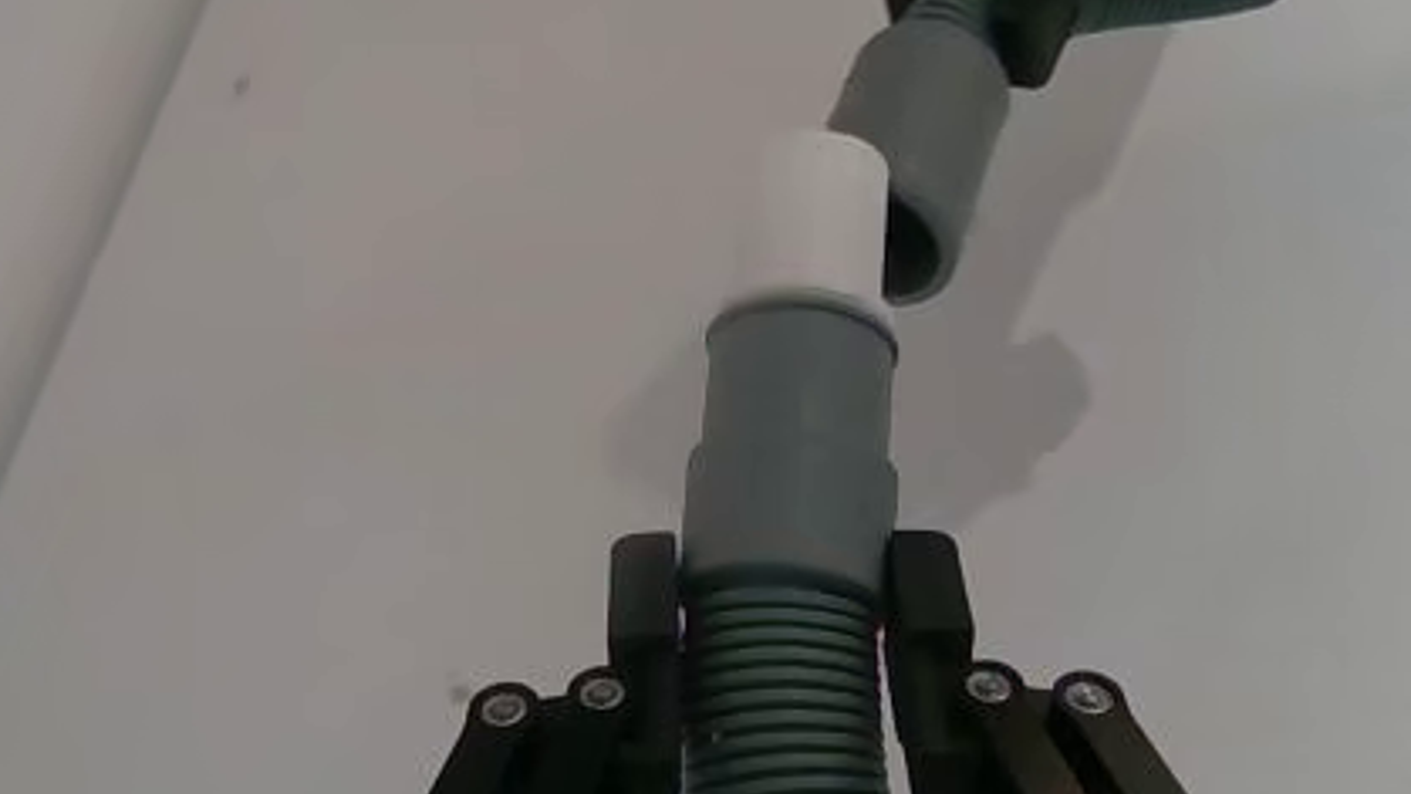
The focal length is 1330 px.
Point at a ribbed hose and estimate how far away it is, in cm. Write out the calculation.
Position in the image: (788, 775)
Edges: (686, 723), (879, 723)
Size in pixels = 879 - 686 = 193 px
True size ≈ 2.2 cm
Depth = focal length × true size / size in pixels = 1330 × 2.2 / 193 = 15.2 cm
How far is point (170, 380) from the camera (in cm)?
38.5
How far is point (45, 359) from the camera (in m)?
0.420
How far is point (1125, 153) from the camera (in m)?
0.352
